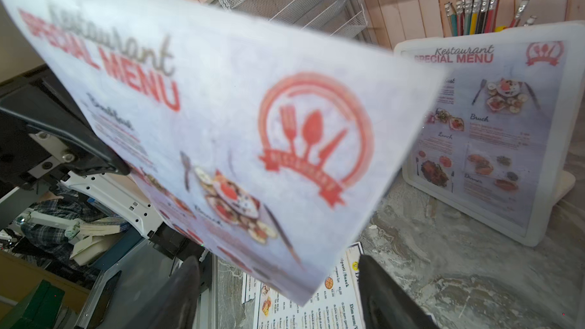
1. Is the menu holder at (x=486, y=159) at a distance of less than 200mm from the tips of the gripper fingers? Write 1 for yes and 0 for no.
0
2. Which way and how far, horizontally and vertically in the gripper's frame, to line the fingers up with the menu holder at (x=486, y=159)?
right 244mm, down 42mm
